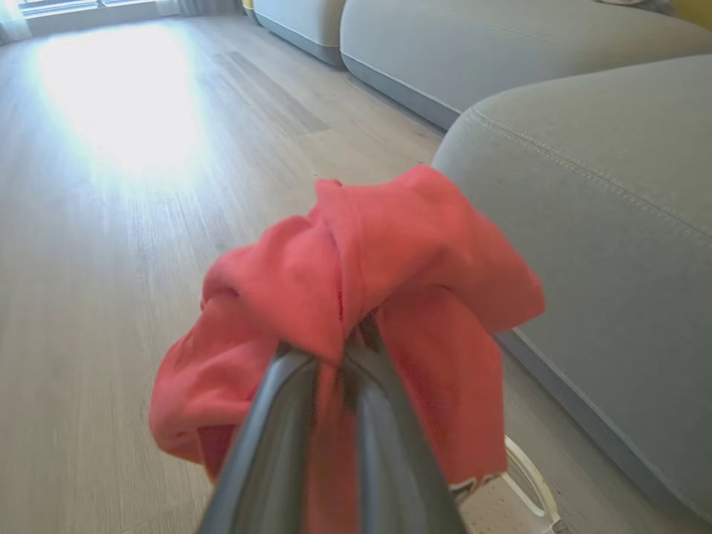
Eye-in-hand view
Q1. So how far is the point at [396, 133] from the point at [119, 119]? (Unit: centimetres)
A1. 101.5 cm.

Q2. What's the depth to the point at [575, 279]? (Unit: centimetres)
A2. 39.1 cm.

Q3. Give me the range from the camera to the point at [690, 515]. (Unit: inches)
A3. 14.1 in.

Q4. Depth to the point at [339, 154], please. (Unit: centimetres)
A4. 108.4 cm.

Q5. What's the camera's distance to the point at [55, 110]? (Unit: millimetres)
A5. 1360 mm.

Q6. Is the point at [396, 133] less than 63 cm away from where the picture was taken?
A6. No.

